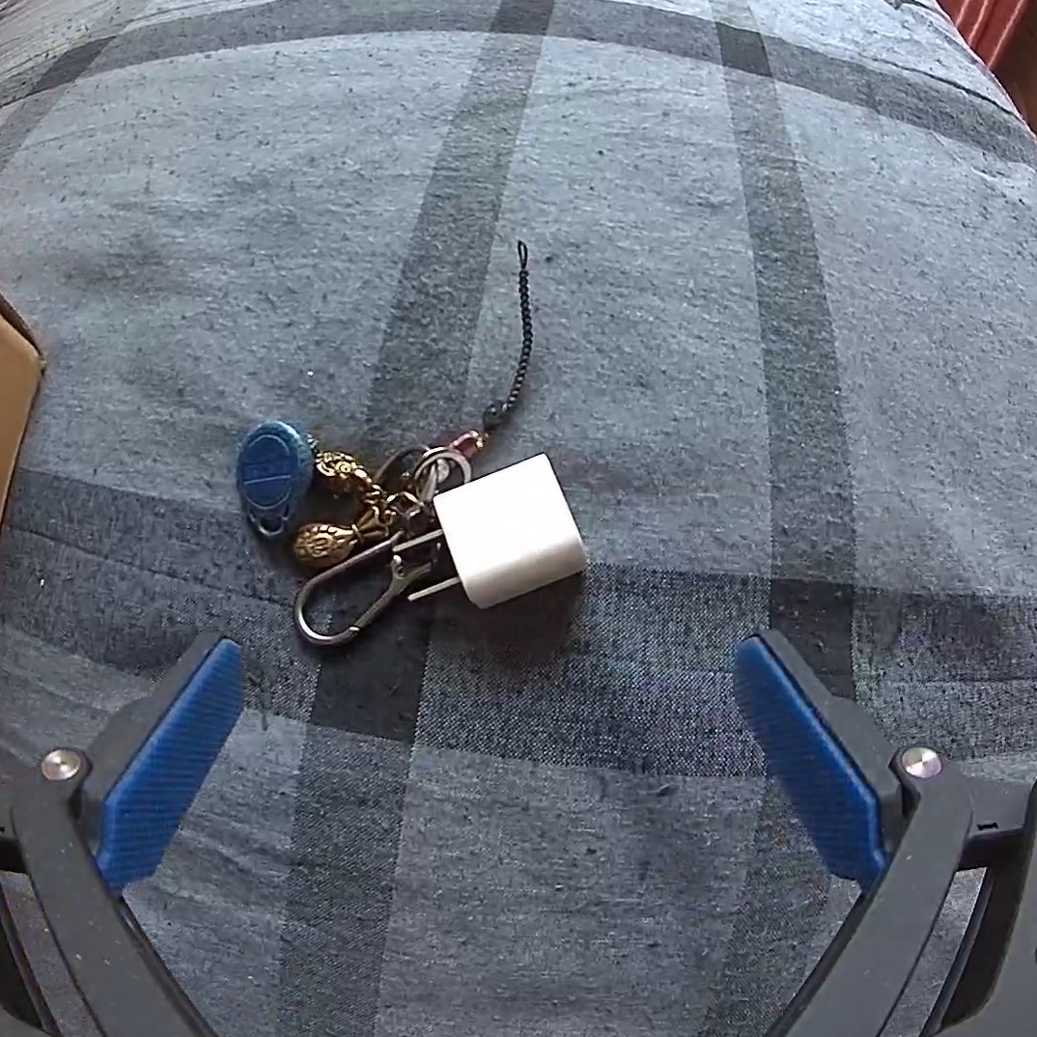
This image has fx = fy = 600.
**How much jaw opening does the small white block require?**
about 1.1 in

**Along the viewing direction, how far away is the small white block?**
about 5.3 in

